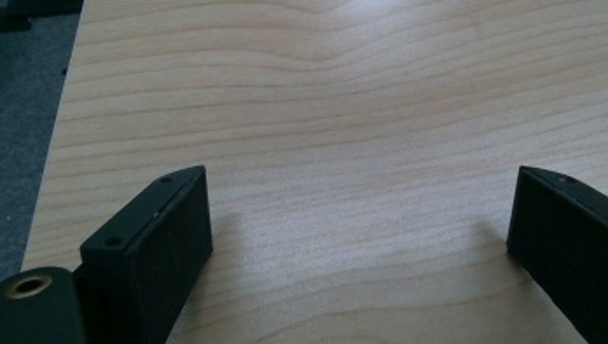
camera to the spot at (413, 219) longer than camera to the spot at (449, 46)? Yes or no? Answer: no
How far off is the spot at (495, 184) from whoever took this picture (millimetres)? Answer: 106 millimeters
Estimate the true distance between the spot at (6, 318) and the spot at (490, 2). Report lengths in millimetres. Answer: 168 millimeters
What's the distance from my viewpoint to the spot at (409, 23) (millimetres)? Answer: 139 millimeters
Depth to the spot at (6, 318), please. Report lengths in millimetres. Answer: 56 millimeters
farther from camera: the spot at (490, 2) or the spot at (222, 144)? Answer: the spot at (490, 2)
